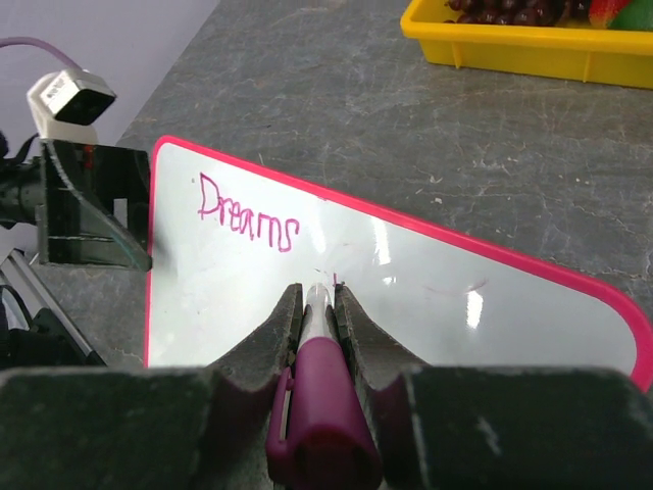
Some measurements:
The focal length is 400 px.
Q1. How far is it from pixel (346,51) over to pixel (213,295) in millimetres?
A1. Looks like 400 mm.

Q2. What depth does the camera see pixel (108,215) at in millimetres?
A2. Its depth is about 316 mm.

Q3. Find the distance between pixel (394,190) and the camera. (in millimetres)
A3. Close to 415 mm.

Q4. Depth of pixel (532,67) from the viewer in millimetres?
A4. Close to 382 mm.

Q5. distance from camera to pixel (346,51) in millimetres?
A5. It's about 537 mm away.

